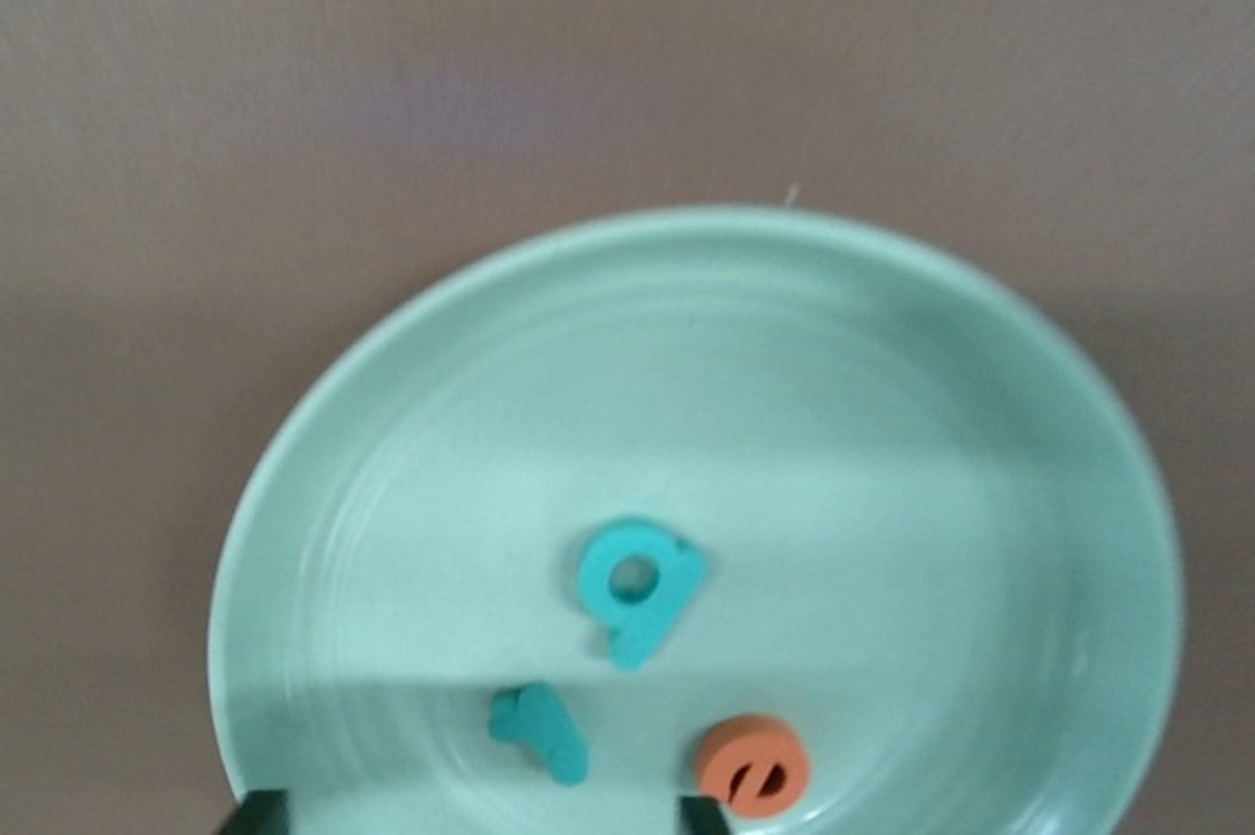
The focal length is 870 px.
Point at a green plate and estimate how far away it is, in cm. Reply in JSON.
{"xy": [988, 425], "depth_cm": 17.4}
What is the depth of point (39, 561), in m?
0.198
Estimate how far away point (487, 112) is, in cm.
16.4
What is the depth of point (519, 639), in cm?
19.9
